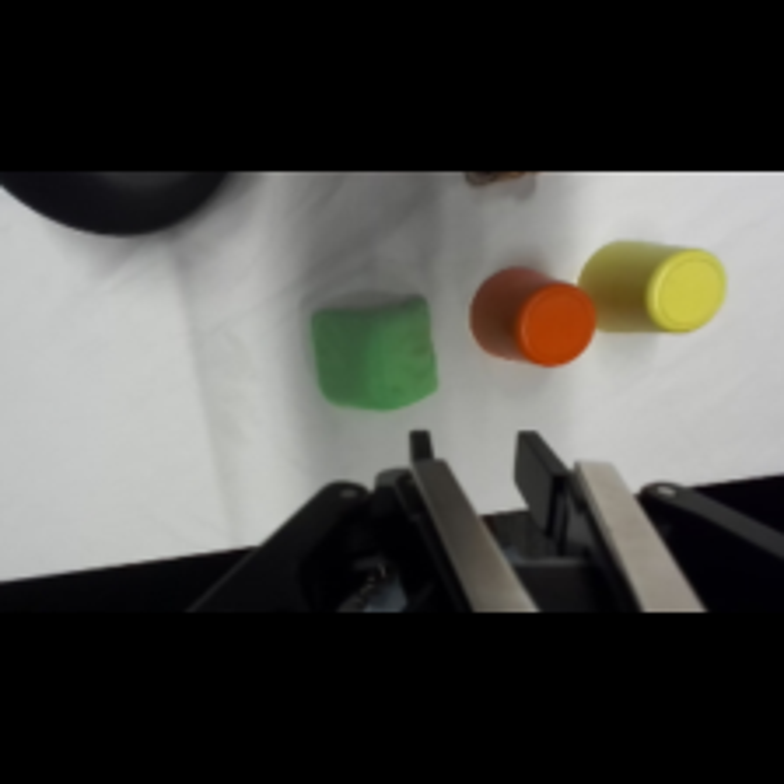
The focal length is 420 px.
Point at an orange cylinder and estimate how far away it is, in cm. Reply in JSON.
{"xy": [519, 313], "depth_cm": 29.3}
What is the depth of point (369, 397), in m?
0.34
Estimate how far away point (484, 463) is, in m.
0.41
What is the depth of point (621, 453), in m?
0.42
